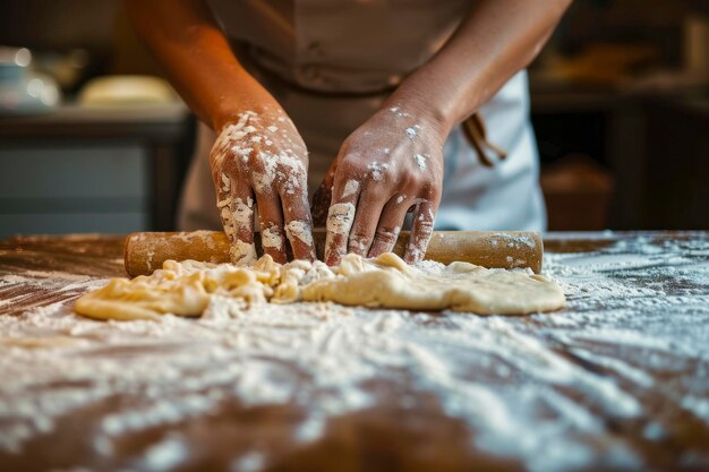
Need to know how long the rolling pin at (440, 247) is before moving on. No need to be exact. Reply in plain English.
Answer:
The true length of the rolling pin at (440, 247), not its pixel size, is 41 cm.
In the real world, how long is the dough at (323, 286)? No need to be exact. Reply in plain English.
Answer:
The maximum extent of the dough at (323, 286) is roughly 41 cm.
Length of the straight line joining the rolling pin at (440, 247) and the dough at (323, 286)? No need to be exact. Reply in plain English.
Answer:
The rolling pin at (440, 247) and the dough at (323, 286) are 18 cm apart.
